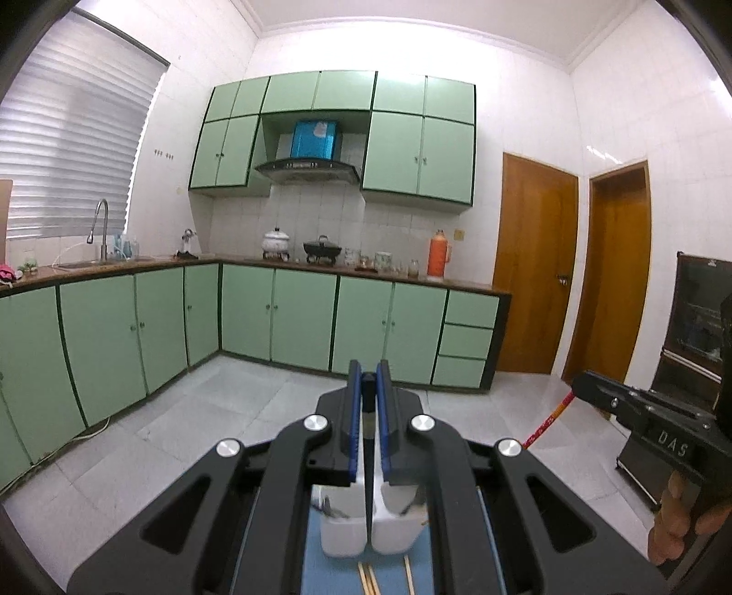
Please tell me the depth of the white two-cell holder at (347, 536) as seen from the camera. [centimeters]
26.6 centimeters from the camera.
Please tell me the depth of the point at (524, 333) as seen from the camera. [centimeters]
236.3 centimeters from the camera.
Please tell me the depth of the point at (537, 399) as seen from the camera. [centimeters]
185.9 centimeters from the camera.
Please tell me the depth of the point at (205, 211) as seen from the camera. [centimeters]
228.7 centimeters from the camera.
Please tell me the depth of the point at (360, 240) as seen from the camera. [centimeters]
234.8 centimeters from the camera.
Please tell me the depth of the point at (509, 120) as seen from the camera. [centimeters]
203.1 centimeters from the camera.
